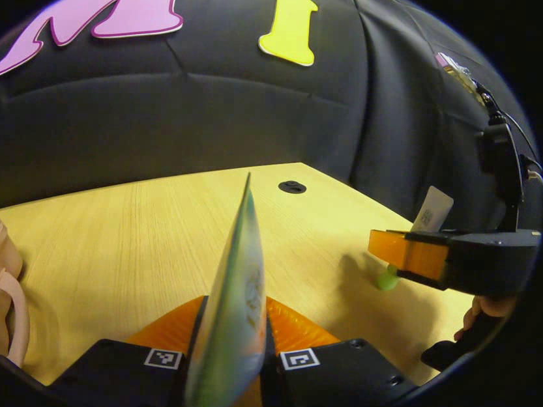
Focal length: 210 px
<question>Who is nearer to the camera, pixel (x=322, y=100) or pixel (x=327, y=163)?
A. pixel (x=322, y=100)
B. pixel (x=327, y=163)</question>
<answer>A</answer>
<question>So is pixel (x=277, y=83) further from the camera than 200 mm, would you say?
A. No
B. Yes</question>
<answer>B</answer>
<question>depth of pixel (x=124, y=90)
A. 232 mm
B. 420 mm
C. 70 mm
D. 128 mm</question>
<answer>A</answer>
